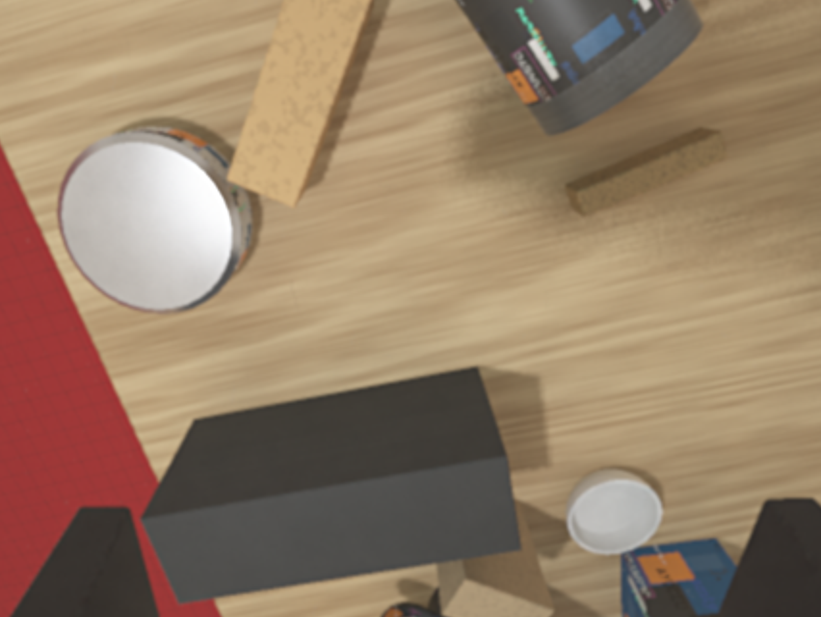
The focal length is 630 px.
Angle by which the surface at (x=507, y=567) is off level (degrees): 90
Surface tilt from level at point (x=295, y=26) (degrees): 0
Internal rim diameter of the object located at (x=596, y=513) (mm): 51
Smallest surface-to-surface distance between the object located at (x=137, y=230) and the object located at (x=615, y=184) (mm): 156
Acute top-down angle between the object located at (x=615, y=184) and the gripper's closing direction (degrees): 23
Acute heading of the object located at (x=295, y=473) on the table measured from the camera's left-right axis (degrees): 11
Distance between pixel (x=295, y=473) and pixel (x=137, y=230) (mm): 133
